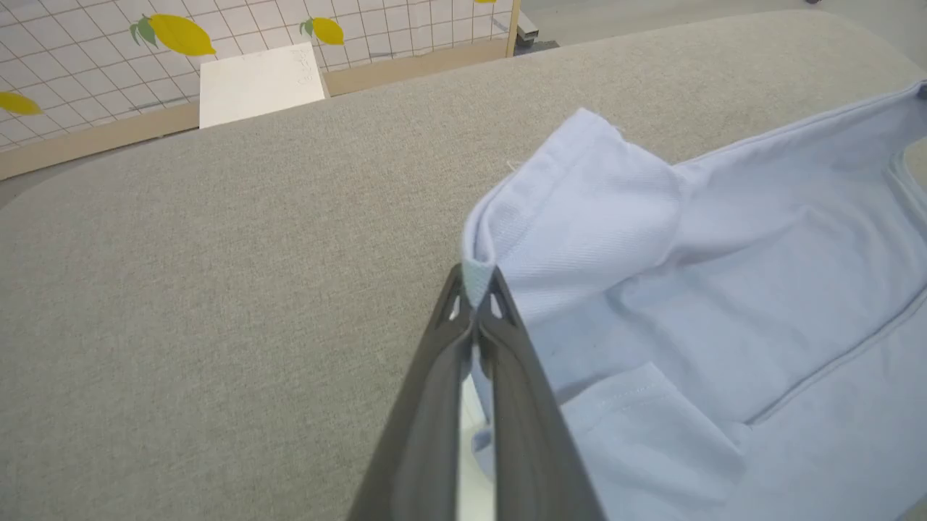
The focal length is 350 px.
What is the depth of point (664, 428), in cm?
17.2
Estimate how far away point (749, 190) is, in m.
0.263
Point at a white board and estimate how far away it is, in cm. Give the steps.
Location: (261, 79)
Edge pixels: (199, 96), (318, 69)
Size in the image = √((318 - 199)² + (96 - 69)²) = 122 px
True size ≈ 22.2 cm
Depth = focal length · true size / size in the image = 350 · 22.2 / 122 = 63.7 cm
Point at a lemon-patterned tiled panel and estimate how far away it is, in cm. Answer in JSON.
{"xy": [87, 44], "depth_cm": 57.0}
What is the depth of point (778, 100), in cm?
34.2
